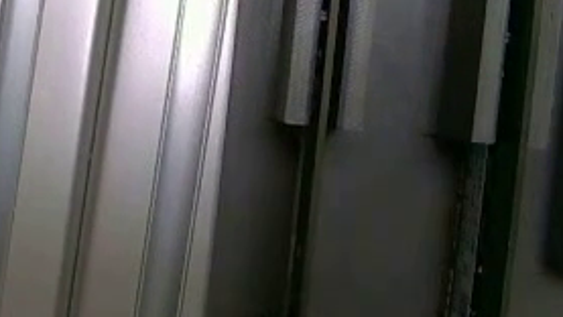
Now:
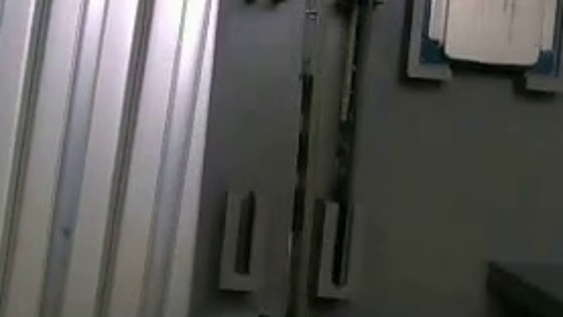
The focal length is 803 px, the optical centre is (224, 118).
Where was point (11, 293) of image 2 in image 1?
out of view
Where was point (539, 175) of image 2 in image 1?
out of view
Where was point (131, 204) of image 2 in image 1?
out of view
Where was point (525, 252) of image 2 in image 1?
out of view
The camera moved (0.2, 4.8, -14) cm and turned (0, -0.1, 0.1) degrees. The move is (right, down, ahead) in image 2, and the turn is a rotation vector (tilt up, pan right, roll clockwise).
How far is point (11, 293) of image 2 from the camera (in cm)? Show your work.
Same point in image 1: out of view, so can't triangulate
Depth ≈ 31.2 cm
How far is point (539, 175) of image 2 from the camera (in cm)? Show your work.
Same point in image 1: out of view, so can't triangulate
Depth ≈ 31.8 cm
